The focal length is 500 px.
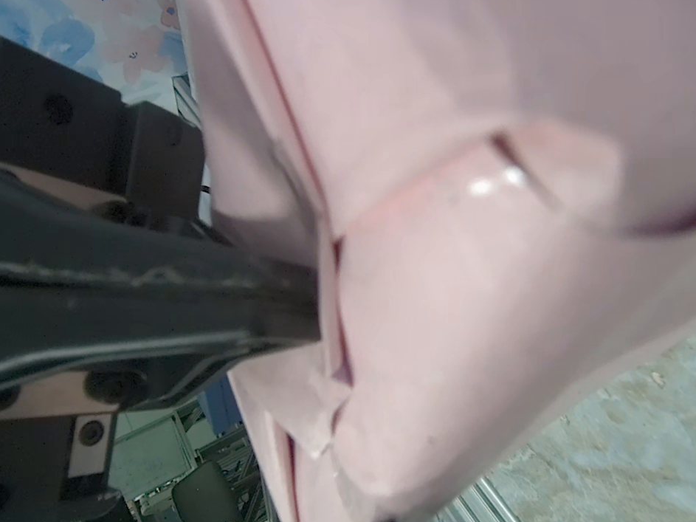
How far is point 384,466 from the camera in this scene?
0.223 ft

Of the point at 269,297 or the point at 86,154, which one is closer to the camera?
the point at 269,297

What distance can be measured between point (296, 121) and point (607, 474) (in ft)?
0.71

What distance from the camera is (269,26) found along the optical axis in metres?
0.06

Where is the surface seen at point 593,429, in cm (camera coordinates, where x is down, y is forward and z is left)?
(7.1, 20.8, -11.0)

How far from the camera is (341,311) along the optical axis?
2.65 inches

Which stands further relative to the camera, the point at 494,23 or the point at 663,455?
the point at 663,455

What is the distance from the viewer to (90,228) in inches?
2.93

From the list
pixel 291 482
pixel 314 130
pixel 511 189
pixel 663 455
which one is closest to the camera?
pixel 511 189

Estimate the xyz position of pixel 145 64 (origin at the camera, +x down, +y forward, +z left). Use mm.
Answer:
(-226, 661, 242)

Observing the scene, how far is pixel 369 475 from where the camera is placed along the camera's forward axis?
0.238 feet

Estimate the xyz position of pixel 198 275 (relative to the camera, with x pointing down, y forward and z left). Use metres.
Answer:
(0.002, 0.069, 0.019)

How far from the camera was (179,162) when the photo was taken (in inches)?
5.60

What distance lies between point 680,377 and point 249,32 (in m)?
0.17

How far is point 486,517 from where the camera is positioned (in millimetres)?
315

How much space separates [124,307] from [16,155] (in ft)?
0.24

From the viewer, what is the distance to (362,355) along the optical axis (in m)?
0.06

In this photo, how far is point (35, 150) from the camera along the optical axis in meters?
0.13

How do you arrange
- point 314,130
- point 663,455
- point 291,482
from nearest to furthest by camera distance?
1. point 314,130
2. point 291,482
3. point 663,455

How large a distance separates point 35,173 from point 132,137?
2.2 centimetres

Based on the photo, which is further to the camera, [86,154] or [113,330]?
[86,154]

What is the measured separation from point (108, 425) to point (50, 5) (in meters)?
0.58
